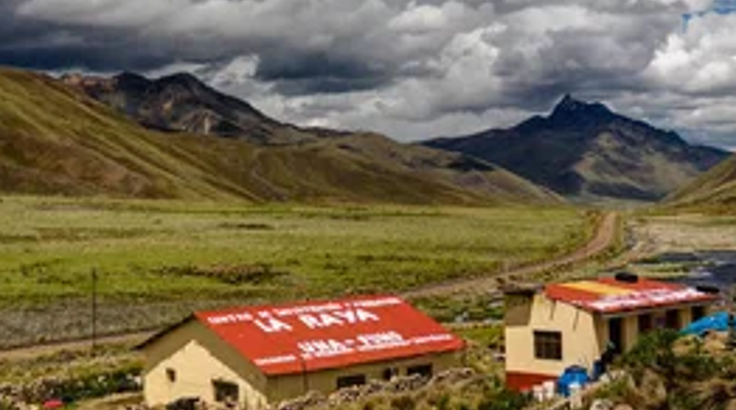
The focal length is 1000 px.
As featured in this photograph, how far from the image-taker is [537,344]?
41.3 meters

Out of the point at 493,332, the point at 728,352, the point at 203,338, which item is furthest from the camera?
the point at 493,332

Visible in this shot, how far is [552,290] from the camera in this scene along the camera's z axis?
41.7 metres

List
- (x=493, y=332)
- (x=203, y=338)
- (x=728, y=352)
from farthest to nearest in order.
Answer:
1. (x=493, y=332)
2. (x=203, y=338)
3. (x=728, y=352)

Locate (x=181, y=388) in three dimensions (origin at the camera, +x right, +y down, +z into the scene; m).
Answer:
(-8.26, 8.08, 43.64)

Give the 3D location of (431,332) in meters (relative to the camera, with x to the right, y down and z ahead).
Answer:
(2.83, 5.93, 47.30)

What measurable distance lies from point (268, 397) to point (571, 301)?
12632mm

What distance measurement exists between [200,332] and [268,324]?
303 centimetres

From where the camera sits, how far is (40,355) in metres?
63.1

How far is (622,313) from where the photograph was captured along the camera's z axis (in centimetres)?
4156

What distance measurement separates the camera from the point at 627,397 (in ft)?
80.0

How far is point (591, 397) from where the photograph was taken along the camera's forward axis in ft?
88.5

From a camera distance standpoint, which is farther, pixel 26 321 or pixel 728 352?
pixel 26 321

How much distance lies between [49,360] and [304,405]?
27.7 m

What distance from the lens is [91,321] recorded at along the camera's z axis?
77.7 meters

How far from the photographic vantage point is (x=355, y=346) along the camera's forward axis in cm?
4409

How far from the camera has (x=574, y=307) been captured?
40526 mm

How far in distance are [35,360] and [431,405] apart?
33.1 meters

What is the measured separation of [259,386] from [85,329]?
37806 mm

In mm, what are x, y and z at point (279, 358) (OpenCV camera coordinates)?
(-3702, 6273, 41088)

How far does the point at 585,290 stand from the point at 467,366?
964cm

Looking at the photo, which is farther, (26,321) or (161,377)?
(26,321)

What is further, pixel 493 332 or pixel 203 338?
pixel 493 332
